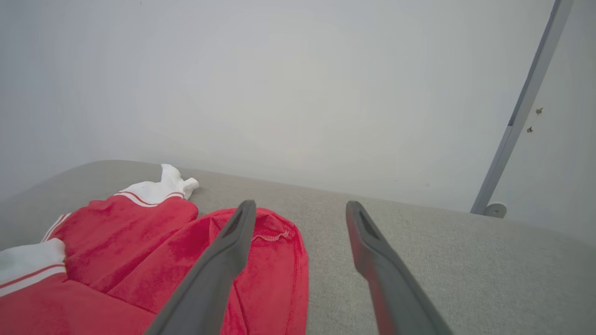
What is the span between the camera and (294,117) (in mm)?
524

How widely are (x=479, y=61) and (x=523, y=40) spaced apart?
64mm

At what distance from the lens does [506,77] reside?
14.57 inches

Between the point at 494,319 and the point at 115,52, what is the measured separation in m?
0.869

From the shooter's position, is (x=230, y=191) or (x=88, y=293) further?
(x=230, y=191)

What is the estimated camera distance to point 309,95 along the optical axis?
1.605 ft

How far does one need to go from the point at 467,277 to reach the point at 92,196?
58.3 centimetres

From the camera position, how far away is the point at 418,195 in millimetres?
525

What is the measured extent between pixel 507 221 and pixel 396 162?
0.216 m

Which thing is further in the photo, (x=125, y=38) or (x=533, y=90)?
(x=125, y=38)

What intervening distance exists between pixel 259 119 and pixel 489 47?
453 millimetres

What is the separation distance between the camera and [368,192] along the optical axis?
0.562 metres

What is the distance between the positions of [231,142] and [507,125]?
0.592 metres

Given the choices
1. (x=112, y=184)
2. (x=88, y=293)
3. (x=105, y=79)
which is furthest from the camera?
(x=105, y=79)

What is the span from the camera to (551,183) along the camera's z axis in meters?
0.475

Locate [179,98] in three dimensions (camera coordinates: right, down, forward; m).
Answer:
(-0.304, -0.178, 0.591)

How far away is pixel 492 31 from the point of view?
348 millimetres

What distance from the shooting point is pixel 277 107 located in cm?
52.4

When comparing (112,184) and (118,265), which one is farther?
(112,184)

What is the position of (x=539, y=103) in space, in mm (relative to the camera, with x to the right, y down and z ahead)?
(461, -122, 415)

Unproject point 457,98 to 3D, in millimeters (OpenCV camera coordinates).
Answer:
(290, -125, 410)

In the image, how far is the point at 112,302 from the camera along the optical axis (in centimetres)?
20.7

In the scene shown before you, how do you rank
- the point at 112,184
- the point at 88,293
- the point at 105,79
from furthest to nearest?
the point at 105,79, the point at 112,184, the point at 88,293
